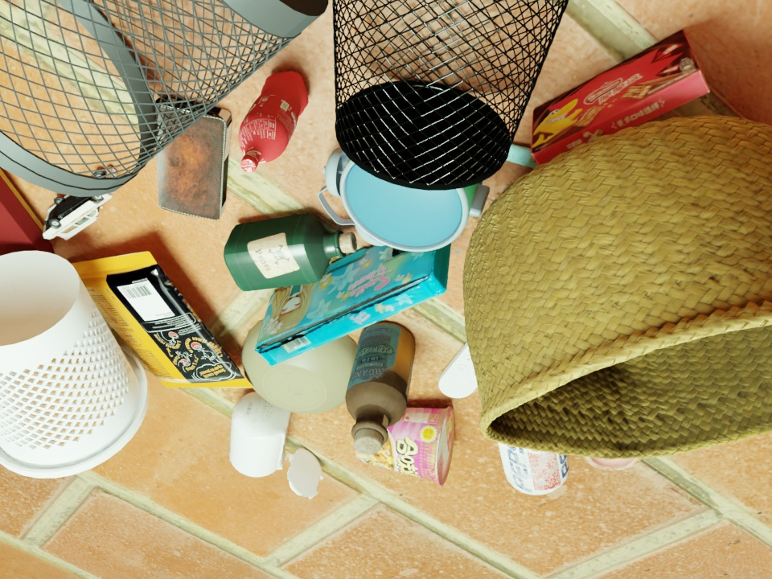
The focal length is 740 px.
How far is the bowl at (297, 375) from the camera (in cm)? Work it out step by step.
Endpoints: (241, 360), (349, 378)
Actual size ≈ 13.3 cm
Size in the image = √((349 − 241)² + (378 − 360)²) = 109 px
Depth = focal length × actual size ÷ size in the image = 740 × 13.3 ÷ 109 = 90.3 cm
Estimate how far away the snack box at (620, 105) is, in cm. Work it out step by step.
Endpoints: (530, 145), (698, 64)
Actual size ≈ 14.8 cm
Size in the image = √((698 − 530)² + (145 − 64)²) = 187 px
Depth = focal length × actual size ÷ size in the image = 740 × 14.8 ÷ 187 = 58.6 cm
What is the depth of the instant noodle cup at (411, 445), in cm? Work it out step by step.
Endpoints: (356, 455), (451, 455)
Actual size ≈ 11.8 cm
Size in the image = 451 − 356 = 95 px
Depth = focal length × actual size ÷ size in the image = 740 × 11.8 ÷ 95 = 91.9 cm
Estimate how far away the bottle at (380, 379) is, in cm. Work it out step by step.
Endpoints: (388, 320), (368, 455)
Actual size ≈ 15.0 cm
Size in the image = √((388 − 368)² + (455 − 320)²) = 136 px
Depth = focal length × actual size ÷ size in the image = 740 × 15.0 ÷ 136 = 81.6 cm
